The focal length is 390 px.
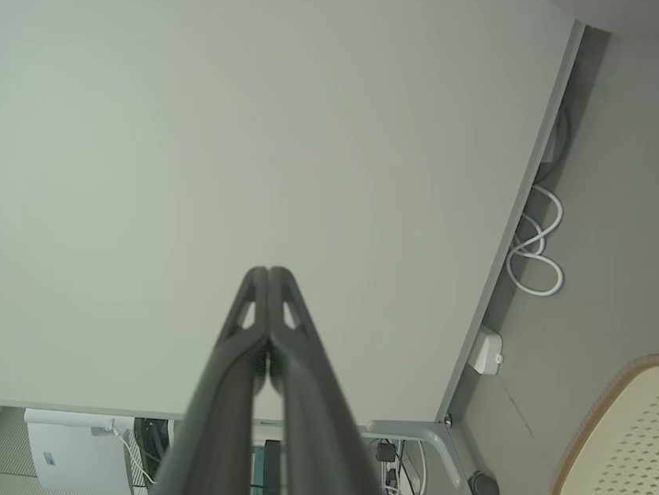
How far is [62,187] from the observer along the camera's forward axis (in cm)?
62.9

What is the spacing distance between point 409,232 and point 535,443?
0.461 metres

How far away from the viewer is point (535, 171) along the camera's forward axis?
28.55 inches

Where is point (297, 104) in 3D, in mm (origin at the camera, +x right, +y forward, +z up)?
(-54, 624, 229)

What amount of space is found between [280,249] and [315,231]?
0.075m

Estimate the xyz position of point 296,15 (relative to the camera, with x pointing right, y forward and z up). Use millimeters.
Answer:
(-50, 570, 339)

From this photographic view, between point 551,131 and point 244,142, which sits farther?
point 551,131

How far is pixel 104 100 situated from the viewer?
0.578 meters

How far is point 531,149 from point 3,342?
1.134 meters

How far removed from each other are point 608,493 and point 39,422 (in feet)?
4.078

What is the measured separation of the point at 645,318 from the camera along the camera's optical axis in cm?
57.6

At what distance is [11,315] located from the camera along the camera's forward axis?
2.395ft

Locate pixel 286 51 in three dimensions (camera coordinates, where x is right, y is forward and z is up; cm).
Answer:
(-6.6, 58.9, 29.7)

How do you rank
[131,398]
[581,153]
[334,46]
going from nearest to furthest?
1. [334,46]
2. [581,153]
3. [131,398]

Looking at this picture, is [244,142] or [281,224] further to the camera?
[281,224]

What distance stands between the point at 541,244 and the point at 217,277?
62.3 centimetres

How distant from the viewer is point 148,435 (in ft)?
3.460

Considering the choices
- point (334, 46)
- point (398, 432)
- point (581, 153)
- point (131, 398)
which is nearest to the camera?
point (334, 46)

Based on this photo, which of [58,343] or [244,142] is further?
[58,343]

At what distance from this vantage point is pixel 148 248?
0.701 meters

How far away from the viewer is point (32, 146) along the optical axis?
59.0cm

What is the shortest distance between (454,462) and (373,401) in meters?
0.215

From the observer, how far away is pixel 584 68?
71.4 cm
